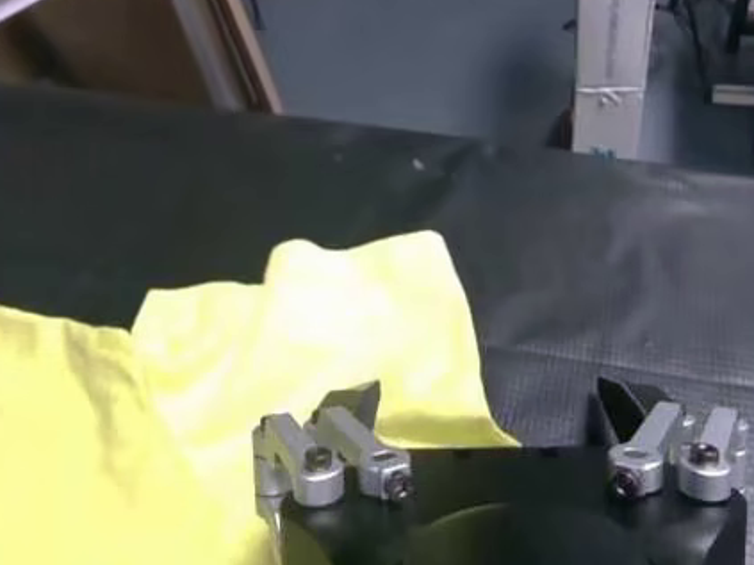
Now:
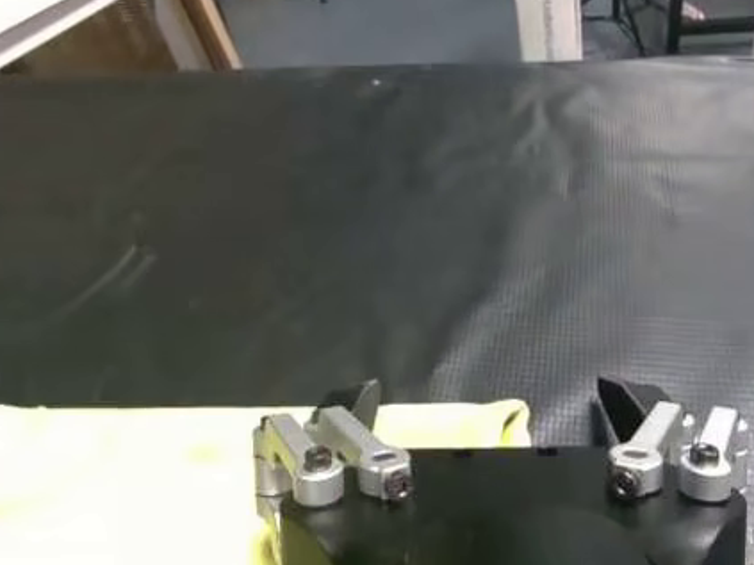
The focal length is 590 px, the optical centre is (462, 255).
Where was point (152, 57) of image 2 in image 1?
[159, 21]
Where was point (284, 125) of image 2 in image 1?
[287, 222]
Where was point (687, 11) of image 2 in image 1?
[752, 8]
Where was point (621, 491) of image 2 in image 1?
on the gripper
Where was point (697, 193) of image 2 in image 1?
out of view
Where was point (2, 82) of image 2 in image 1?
out of view
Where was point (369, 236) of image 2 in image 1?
hidden
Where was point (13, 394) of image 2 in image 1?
out of view
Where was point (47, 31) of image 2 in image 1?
out of view
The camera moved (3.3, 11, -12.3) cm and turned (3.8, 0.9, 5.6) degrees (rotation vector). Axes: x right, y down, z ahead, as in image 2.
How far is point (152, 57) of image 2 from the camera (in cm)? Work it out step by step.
Match in image 1: (159, 21)
Lens distortion: small
Corrected for the turn = (159, 21) rotated by (-3.8, -0.9, -5.6) degrees = (135, 94)
Disparity in y = 94 - 57 = 37 px
Pixels from centre = 94 - 255 = -161 px
Depth = (focal length × move down - pixels from centre × move ahead) / disparity = (590 × 11 - (-161) × (-12.3)) / 37 = (6490 - 1980.3) / 37 = 4509.7 / 37 = 121.9 cm
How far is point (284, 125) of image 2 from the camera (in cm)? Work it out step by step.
Match in image 1: (287, 222)
Lens distortion: small
Corrected for the turn = (287, 222) rotated by (-3.8, -0.9, -5.6) degrees = (276, 279)
Disparity in y = 279 - 125 = 154 px
Pixels from centre = 279 - 255 = 24 px
Depth = (focal length × move down - pixels from centre × move ahead) / disparity = (590 × 11 - 24 × (-12.3)) / 154 = (6490 - (-295.2)) / 154 = 6785.2 / 154 = 44.1 cm
